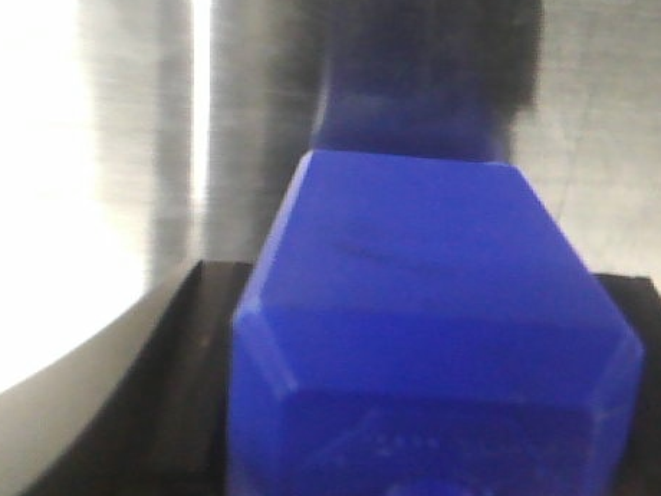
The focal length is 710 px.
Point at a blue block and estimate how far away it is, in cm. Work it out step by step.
Pixel: (437, 365)
Opposite edges: (233, 346), (641, 358)
Apparent span = √((641 − 233)² + (358 − 346)²) = 408 px
Physical span ≈ 4.3 cm
Depth = focal length × physical span / apparent span = 710 × 4.3 / 408 = 7.5 cm
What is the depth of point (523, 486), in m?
0.073
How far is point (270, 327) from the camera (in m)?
0.072
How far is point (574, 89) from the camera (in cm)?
15.2
